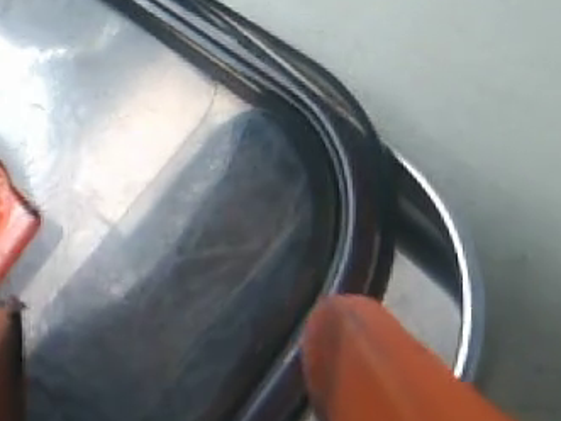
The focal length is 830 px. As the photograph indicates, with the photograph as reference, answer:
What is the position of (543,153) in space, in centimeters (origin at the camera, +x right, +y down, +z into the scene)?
(6.5, -1.5, 21.8)

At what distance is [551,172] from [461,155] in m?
0.02

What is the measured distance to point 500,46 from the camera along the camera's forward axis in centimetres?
23.0

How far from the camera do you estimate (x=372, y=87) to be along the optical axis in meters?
0.24

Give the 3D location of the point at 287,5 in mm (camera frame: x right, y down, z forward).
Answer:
(2, -65, 264)

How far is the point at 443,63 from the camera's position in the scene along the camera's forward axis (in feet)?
0.77

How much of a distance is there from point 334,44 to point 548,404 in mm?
114

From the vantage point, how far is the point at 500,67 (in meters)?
0.23

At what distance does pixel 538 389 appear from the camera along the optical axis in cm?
20.5

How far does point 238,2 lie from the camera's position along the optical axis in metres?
0.27

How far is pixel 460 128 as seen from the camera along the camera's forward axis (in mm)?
229

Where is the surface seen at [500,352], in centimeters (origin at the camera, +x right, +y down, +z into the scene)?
(5.1, 3.3, 21.1)

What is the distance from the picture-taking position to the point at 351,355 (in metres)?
0.11

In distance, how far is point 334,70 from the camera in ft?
0.82
